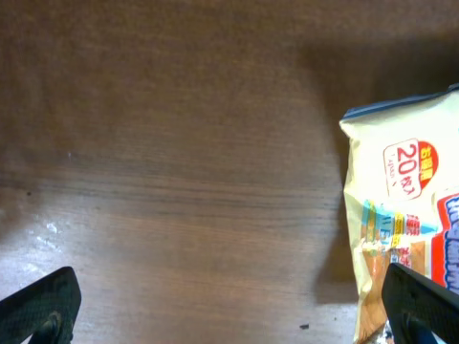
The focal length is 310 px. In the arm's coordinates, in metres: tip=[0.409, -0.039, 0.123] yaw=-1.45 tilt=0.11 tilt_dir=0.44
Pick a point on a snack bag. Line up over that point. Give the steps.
Snack bag: at (441, 182)
Where the gripper would land: (239, 156)
Gap right in the image ≈ 0.125 m
Gap up in the image ≈ -0.005 m
Image right, in the arm's axes = (cos(yaw), sin(yaw)) = (cos(-1.45), sin(-1.45)) = (0.121, -0.993)
Image up, in the arm's axes = (-sin(yaw), cos(yaw)) = (0.993, 0.121)
Move = gap right × image right + gap up × image up = 0.125 × (0.121, -0.993) + (-0.005) × (0.993, 0.121) = (0.010, -0.125) m
Target = tip + move = (0.409, -0.039) + (0.010, -0.125) = (0.419, -0.164) m
Length of the move = √(0.010² + (-0.125)²) = 0.125 m
Lined up before the move (within 0.02 m)? 0.125 ≥ 0.02, so no
